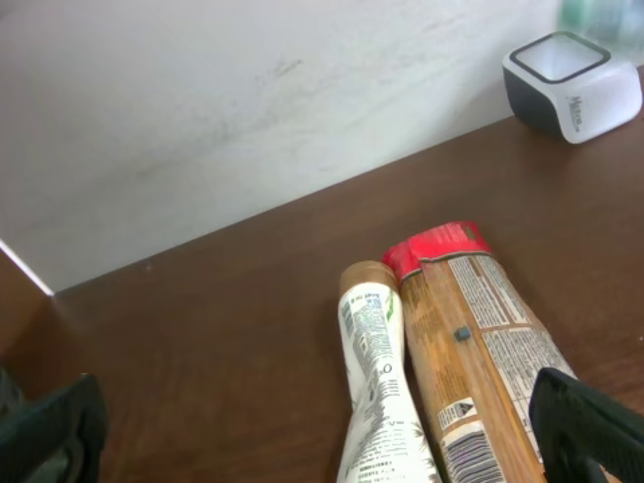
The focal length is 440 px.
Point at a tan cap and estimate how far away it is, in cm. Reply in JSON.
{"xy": [368, 270], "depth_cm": 32.8}
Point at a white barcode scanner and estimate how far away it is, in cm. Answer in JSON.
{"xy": [570, 85], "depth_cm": 43.3}
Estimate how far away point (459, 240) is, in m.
0.340
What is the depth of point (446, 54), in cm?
53.9
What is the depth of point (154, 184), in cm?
62.7
